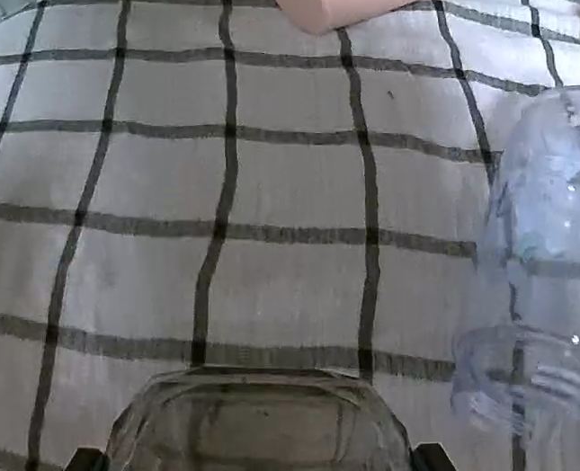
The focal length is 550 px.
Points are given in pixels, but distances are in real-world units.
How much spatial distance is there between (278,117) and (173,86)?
0.188ft

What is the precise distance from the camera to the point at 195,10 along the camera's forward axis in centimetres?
29.7

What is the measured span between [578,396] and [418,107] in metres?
0.162

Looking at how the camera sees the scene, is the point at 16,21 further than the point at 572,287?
Yes

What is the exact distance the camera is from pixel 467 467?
0.176m

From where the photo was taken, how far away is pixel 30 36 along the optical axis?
0.971 ft

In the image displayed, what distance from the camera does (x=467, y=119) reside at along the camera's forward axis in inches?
10.04

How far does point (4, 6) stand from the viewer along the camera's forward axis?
302mm

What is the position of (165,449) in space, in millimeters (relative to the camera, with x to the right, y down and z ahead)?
(-24, 41, 98)

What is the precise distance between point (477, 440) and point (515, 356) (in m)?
0.054

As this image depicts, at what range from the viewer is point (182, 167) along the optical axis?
241 mm

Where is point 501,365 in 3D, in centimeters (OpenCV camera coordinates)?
(6.1, 3.6, 14.8)

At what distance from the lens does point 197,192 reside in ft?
0.767

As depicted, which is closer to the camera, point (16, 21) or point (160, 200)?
point (160, 200)

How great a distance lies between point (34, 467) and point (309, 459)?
0.434 feet

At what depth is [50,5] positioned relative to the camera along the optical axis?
311 millimetres

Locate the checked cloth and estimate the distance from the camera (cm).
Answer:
(161,199), 23.2 cm

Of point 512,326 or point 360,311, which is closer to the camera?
point 512,326
